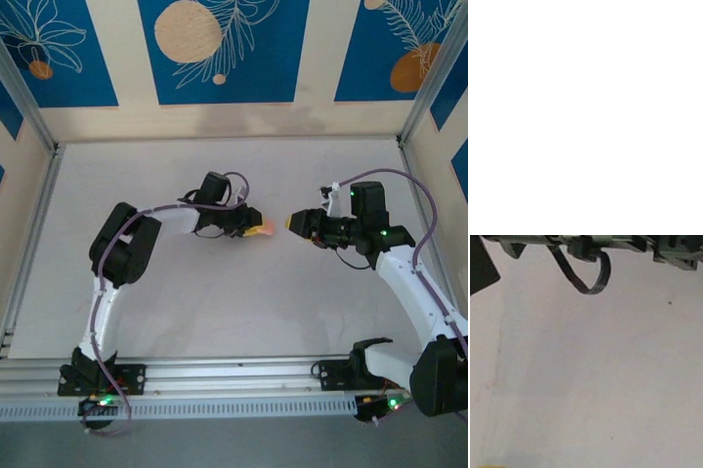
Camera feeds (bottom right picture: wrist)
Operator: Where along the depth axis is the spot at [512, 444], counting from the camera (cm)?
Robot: It's roughly 56.1 centimeters from the lens.
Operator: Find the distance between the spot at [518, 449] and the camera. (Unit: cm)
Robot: Approximately 54.9 centimeters.
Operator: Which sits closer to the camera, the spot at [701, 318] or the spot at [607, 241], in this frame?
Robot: The closer one is the spot at [607, 241].
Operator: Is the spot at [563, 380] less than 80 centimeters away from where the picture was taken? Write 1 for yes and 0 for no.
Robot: 1
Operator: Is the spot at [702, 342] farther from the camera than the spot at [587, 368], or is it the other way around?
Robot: The spot at [587, 368], it's more distant.
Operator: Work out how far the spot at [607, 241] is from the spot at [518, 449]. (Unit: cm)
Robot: Approximately 35.8 centimeters.
